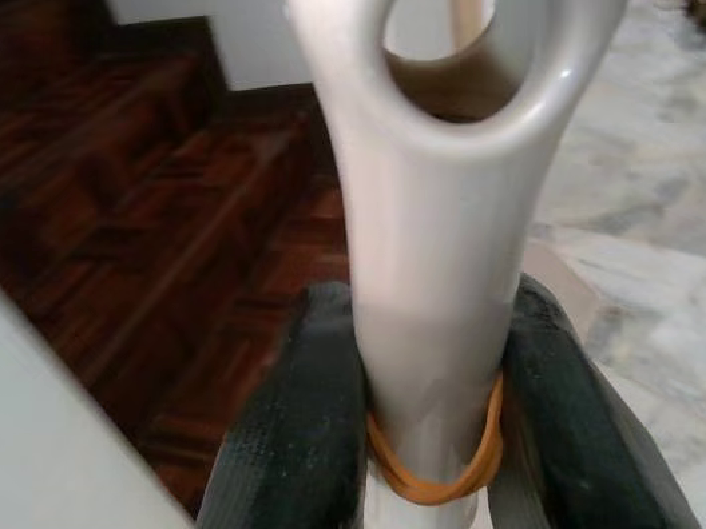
Input: Would you say the surface at (111, 449) is behind the surface at (452, 289), depth-wise, from the camera's view? Reply YES or NO.
Output: YES
Input: Would you say the surface at (23, 372) is behind the surface at (445, 405), depth-wise, from the camera's view? Reply YES or NO.
Output: YES
Input: Would you say the broom handle at pixel (428, 261) is behind the surface at (686, 409), depth-wise, from the camera's view? Reply YES or NO.
Output: NO
Input: Would you say the surface at (387, 416) is behind the surface at (75, 445), depth-wise, from the camera's view? Reply YES or NO.
Output: NO
Input: What's the distance between the surface at (452, 289) and the broom handle at pixel (428, 261)? (in cm)
Output: 0.4 centimetres
Input: what's the real distance the surface at (75, 445) to the surface at (23, 372)
(in cm)
Output: 8.3 centimetres
Input: I want to know how far the surface at (445, 405) is from the surface at (111, 449). (in cm)
Output: 47.6 centimetres
